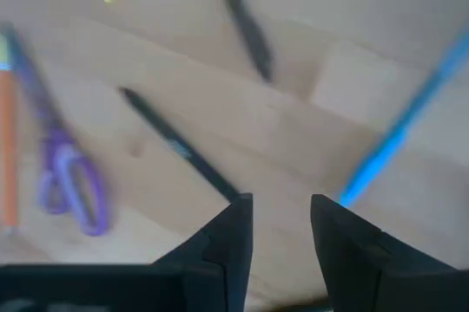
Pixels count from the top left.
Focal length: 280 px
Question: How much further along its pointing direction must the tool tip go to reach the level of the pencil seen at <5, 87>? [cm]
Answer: 18.1

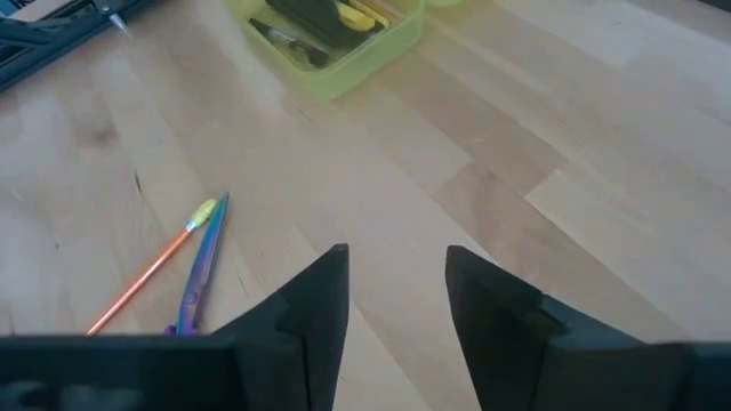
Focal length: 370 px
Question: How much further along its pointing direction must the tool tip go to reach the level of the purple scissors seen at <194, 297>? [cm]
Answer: 13.5

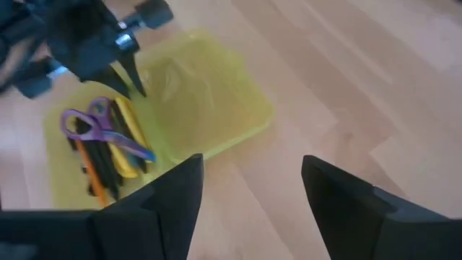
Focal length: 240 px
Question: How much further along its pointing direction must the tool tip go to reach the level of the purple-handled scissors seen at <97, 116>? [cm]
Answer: 21.5

